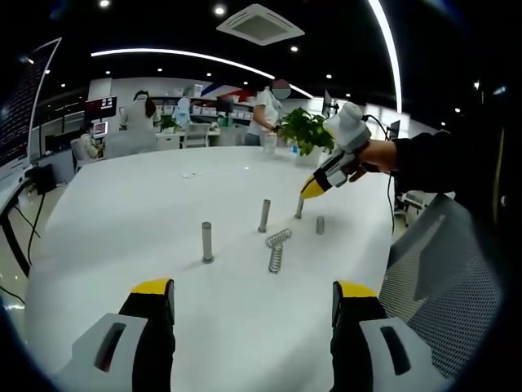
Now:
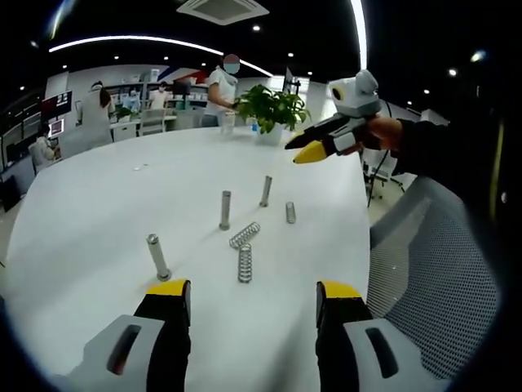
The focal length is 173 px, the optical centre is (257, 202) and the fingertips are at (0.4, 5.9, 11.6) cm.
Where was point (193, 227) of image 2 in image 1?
[235, 227]
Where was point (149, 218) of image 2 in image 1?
[191, 217]
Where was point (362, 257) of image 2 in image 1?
[379, 266]
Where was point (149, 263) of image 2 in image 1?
[195, 248]
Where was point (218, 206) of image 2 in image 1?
[258, 212]
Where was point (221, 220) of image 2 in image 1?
[260, 224]
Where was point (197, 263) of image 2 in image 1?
[236, 254]
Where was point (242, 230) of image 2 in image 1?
[277, 233]
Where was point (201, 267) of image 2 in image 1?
[239, 257]
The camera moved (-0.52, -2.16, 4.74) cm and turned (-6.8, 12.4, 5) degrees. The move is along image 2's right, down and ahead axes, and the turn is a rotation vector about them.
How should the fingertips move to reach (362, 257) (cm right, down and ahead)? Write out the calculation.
Same point in image 1: (379, 266)
Lens distortion: too large to triangulate
Depth ~ 23.0 cm
Right of the camera ~ 16.9 cm
Down from the camera ~ 8.8 cm
From the fingertips = (right, down, depth) - fingertips = (16.9, 8.8, 23.0) - (0.4, 5.9, 11.6) = (16.5, 2.9, 11.4) cm
Between the fingers? no
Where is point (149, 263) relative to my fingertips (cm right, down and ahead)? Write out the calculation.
Same point in image 1: (195, 248)
Lens distortion: too large to triangulate
Depth ~ 16.9 cm
Right of the camera ~ -12.9 cm
Down from the camera ~ 7.3 cm
From the fingertips = (right, down, depth) - fingertips = (-12.9, 7.3, 16.9) - (0.4, 5.9, 11.6) = (-13.3, 1.4, 5.3) cm
Between the fingers? no
